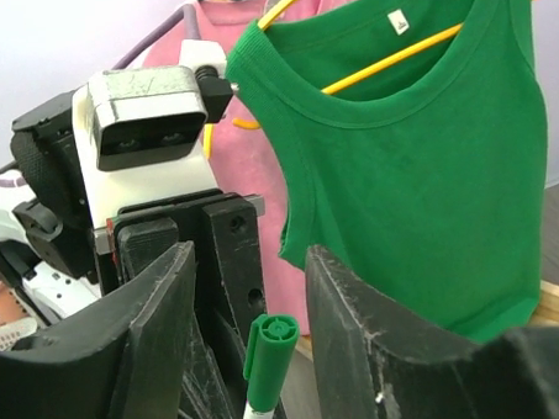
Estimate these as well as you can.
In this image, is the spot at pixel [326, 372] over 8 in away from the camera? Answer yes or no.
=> no
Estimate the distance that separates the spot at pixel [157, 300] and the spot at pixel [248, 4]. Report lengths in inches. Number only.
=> 19
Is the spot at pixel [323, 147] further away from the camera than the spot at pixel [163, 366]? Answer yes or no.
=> yes
